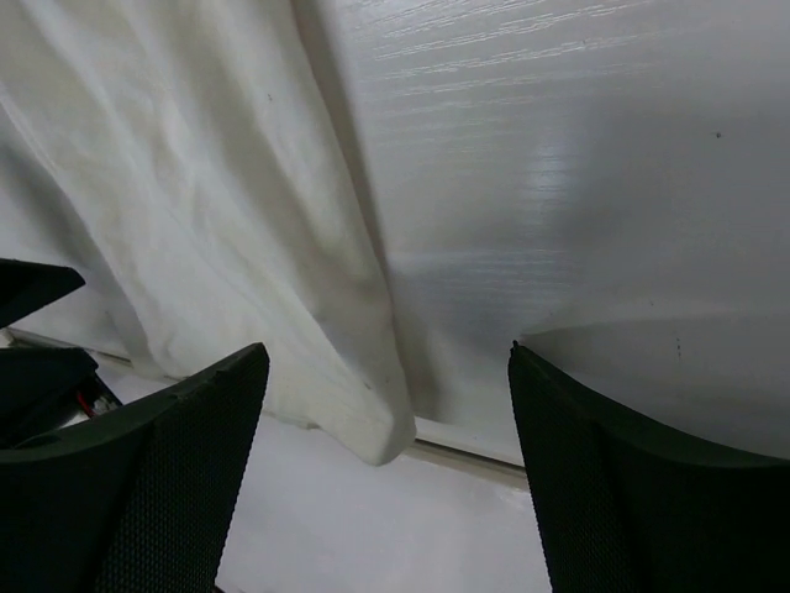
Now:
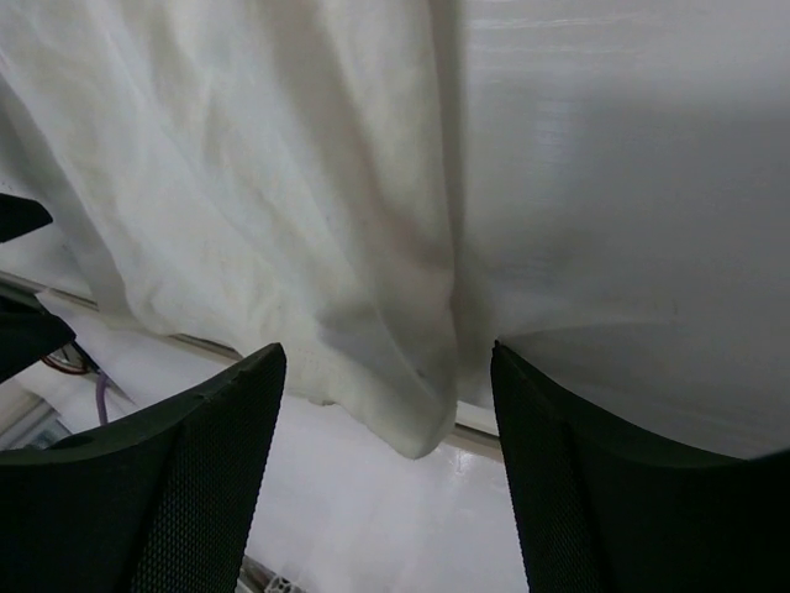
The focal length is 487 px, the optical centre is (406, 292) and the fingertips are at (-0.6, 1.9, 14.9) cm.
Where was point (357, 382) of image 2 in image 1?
[327, 402]
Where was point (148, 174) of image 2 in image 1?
[158, 243]
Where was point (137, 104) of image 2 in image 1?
[147, 191]
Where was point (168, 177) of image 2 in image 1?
[172, 244]
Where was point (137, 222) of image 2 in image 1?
[153, 282]
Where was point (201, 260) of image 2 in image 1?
[203, 309]
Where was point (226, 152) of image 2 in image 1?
[208, 220]
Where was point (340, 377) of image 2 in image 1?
[314, 399]
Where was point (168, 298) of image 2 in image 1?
[180, 344]
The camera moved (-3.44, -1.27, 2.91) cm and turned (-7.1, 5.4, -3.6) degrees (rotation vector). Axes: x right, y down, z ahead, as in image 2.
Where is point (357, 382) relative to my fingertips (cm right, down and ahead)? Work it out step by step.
Match in image 1: (327, 402)
Lens distortion: small
With the camera's turn undone = (327, 402) rotated by (7.1, -5.4, 3.6) degrees = (276, 335)
Parallax in x = 276 - 357 = -81 px
Pixels from centre = 276 - 406 = -130 px
Depth = (focal length * move right - pixels from centre * move ahead) / parallax = (487 * (-3.44) - (-130) * 2.91) / (-81) = (-1675.28 - (-378.3)) / (-81) = -1296.98 / (-81) = 16.0 cm
Right of the camera = (x - centre x) * depth / focal length = (357 - 406) * 16.0 / 487 = -1.6 cm
Down from the camera = (y - centre y) * depth / focal length = (382 - 292) * 16.0 / 487 = 3.0 cm
Offset = (right, down, depth) - fingertips = (-1.6, 3.0, 16.0) - (-0.6, 1.9, 14.9) = (-1.0, 1.1, 1.1) cm
Is that point where the fingertips would close? maybe
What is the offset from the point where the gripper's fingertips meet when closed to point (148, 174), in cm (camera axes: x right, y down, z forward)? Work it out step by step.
Match in image 1: (158, 243)
Lens distortion: small
With the camera's turn undone = (158, 243) rotated by (7.1, -5.4, 3.6) degrees = (96, 158)
Parallax in x = 96 - 148 = -52 px
Pixels from centre = 96 - 406 = -310 px
Depth = (focal length * move right - pixels from centre * move ahead) / parallax = (487 * (-3.44) - (-310) * 2.91) / (-52) = (-1675.28 - (-902.1)) / (-52) = -773.18 / (-52) = 14.9 cm
Right of the camera = (x - centre x) * depth / focal length = (148 - 406) * 14.9 / 487 = -7.9 cm
Down from the camera = (y - centre y) * depth / focal length = (174 - 292) * 14.9 / 487 = -3.6 cm
Offset = (right, down, depth) - fingertips = (-7.9, -3.6, 14.9) - (-0.6, 1.9, 14.9) = (-7.3, -5.5, 0.0) cm
Is that point where the fingertips would close? no
